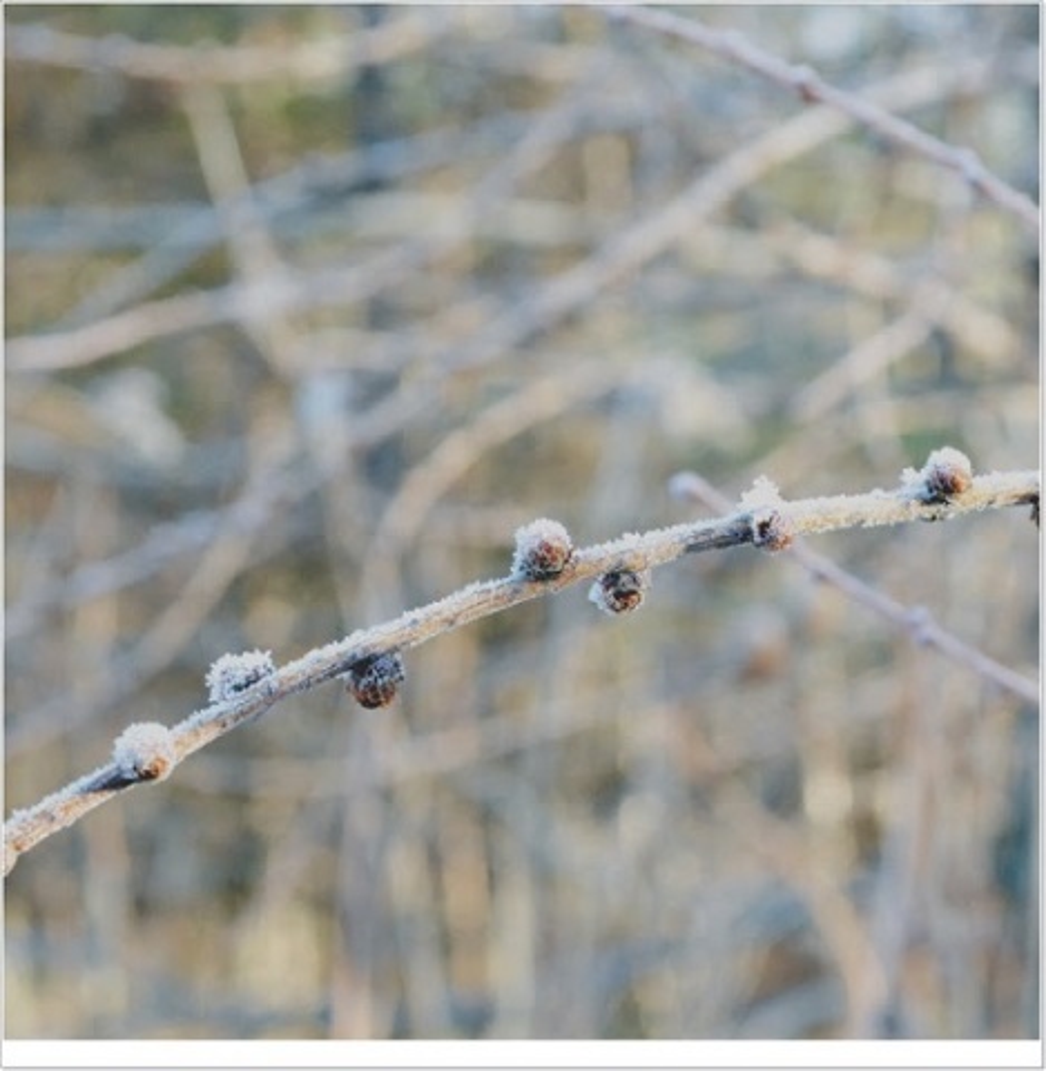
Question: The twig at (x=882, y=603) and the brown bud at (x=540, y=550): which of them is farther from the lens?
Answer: the twig

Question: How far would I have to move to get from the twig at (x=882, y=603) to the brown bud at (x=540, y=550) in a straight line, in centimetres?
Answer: about 7 centimeters

